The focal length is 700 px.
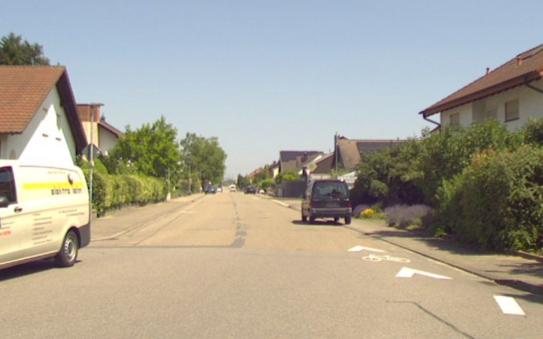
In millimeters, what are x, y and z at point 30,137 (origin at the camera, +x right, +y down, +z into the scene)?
(-11684, -1521, 33344)

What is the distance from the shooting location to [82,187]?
12.9 m

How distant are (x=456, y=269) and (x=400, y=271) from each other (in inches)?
62.6

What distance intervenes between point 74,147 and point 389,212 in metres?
20.9

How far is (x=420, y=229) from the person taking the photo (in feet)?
78.6

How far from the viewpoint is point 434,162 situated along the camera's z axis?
70.6 ft

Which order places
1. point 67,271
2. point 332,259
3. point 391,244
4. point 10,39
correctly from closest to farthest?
point 67,271 < point 332,259 < point 391,244 < point 10,39

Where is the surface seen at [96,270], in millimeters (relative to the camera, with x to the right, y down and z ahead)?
(-3052, 1701, 12067)

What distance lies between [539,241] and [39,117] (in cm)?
2629

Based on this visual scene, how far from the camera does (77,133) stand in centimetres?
4237

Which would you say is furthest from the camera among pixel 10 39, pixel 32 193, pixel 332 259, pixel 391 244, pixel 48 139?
pixel 10 39

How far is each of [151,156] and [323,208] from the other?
113 ft

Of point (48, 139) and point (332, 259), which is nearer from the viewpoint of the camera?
point (332, 259)

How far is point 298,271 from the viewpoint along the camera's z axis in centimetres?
1251

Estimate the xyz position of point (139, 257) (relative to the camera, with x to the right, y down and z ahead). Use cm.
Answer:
(-281, 179, 1474)

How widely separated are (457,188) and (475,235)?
4.41 ft

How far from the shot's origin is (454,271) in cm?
1353

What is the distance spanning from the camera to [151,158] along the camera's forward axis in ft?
203

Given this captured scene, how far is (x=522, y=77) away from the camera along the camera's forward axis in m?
25.5

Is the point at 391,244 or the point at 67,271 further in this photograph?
the point at 391,244

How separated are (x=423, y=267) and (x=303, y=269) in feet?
8.85

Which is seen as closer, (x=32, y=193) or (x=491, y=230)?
(x=32, y=193)

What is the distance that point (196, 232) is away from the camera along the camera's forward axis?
23680 mm
